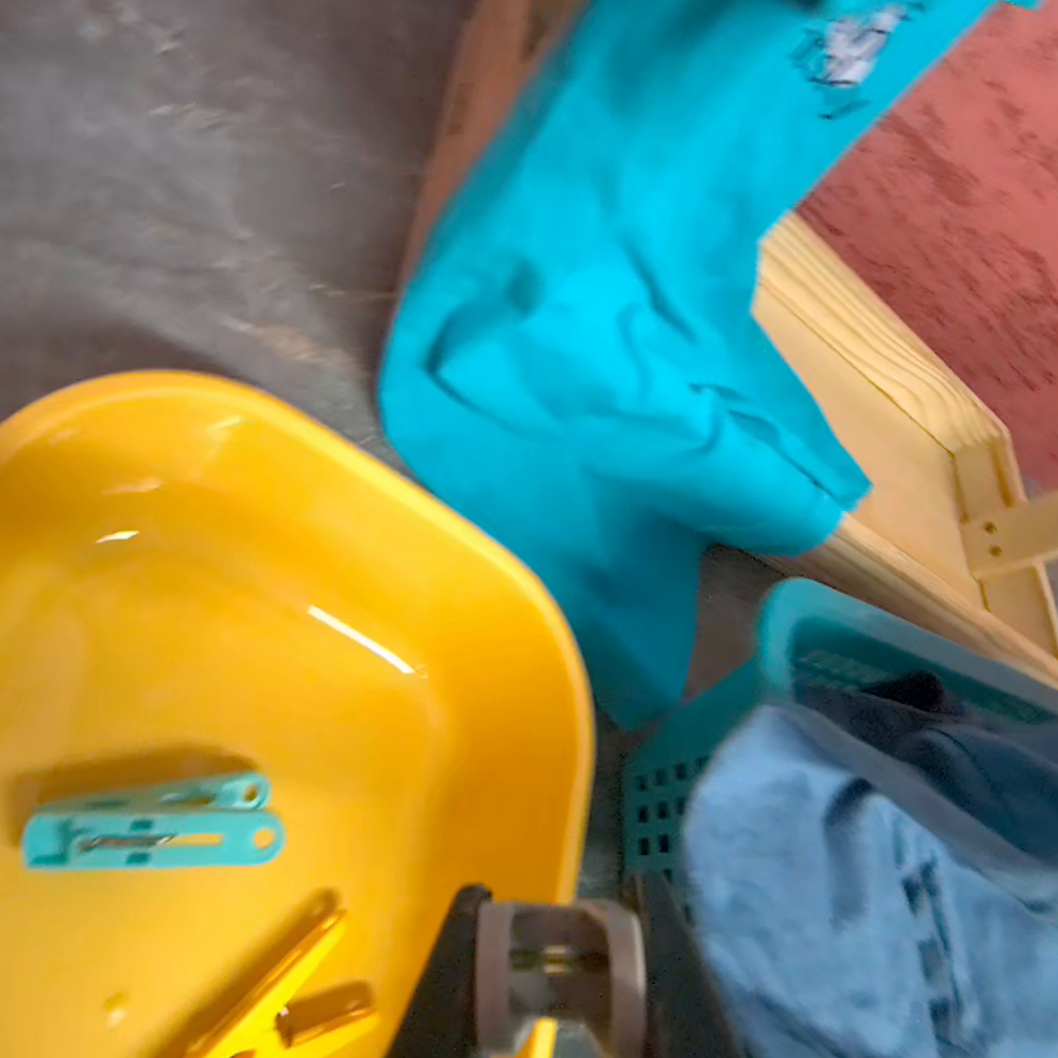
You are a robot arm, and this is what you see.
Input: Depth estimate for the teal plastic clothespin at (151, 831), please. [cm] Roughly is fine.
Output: 17
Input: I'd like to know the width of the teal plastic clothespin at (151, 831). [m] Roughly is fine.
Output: 0.02
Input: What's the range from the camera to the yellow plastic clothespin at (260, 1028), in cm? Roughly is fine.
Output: 18
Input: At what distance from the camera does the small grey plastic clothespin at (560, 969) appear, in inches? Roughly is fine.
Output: 3
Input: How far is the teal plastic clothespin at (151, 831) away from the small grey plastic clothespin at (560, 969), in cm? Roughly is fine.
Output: 14
